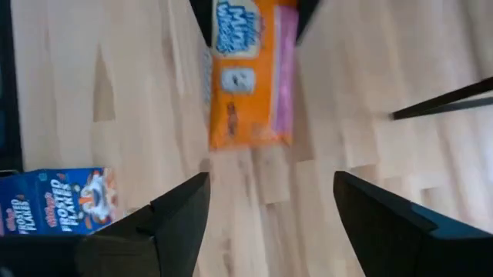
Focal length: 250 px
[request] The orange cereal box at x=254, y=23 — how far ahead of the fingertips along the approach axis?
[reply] About 1.2 cm.
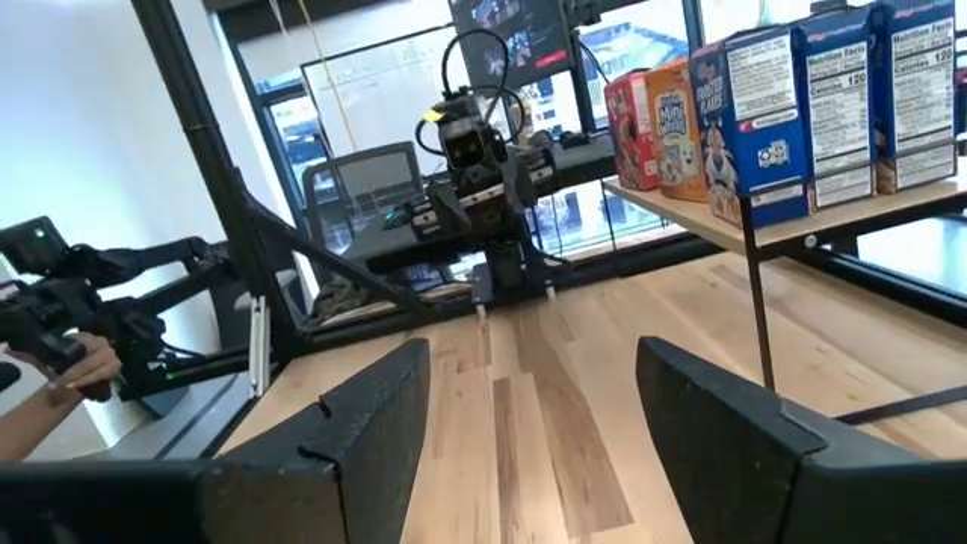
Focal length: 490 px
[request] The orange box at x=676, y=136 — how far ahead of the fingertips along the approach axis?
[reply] About 36.7 cm.
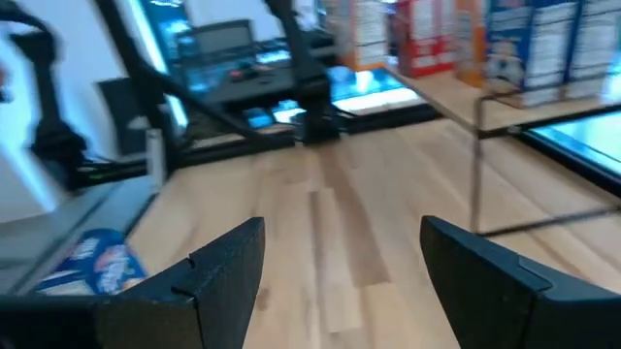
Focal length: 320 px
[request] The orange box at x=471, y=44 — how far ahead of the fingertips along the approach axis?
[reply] About 36.9 cm.
